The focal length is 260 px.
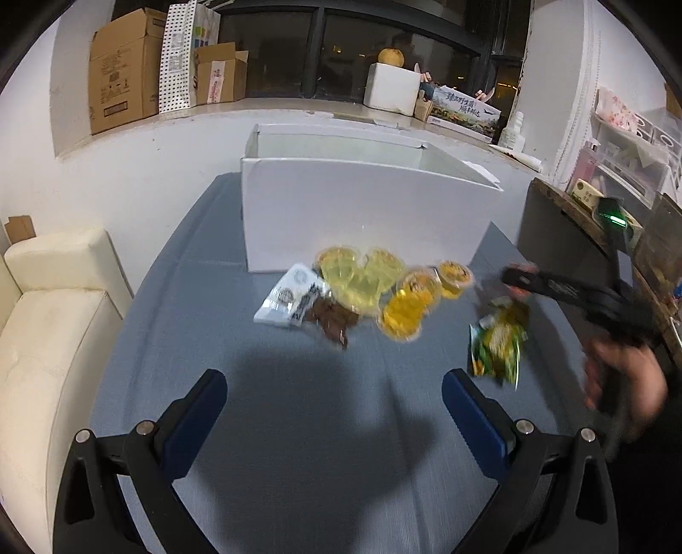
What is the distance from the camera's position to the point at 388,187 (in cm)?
22.2

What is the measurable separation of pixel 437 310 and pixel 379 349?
88 mm

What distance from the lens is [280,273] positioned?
0.877 ft

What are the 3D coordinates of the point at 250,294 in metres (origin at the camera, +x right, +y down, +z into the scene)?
(-0.081, 0.000, 0.242)

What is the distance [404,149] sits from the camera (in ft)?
1.27

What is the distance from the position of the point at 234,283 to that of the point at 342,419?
0.544ft

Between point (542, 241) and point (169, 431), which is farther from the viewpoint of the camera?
point (542, 241)

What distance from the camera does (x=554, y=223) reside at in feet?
2.26

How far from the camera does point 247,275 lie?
25.9 cm

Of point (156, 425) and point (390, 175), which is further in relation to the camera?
point (390, 175)

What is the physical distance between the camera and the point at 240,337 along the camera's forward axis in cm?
20.7

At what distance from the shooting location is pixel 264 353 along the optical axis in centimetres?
20.0

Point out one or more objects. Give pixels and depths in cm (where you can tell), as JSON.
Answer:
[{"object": "open white box", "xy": [367, 217], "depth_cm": 24.3}, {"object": "cream sofa", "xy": [47, 324]}, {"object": "blue table", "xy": [299, 426], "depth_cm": 16.3}]

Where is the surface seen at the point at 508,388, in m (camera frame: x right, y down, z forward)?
(0.166, 0.090, 0.201)

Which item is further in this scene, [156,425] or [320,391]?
[320,391]

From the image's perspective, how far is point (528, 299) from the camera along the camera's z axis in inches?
11.92

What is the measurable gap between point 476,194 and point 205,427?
1.004ft

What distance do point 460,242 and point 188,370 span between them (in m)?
0.32
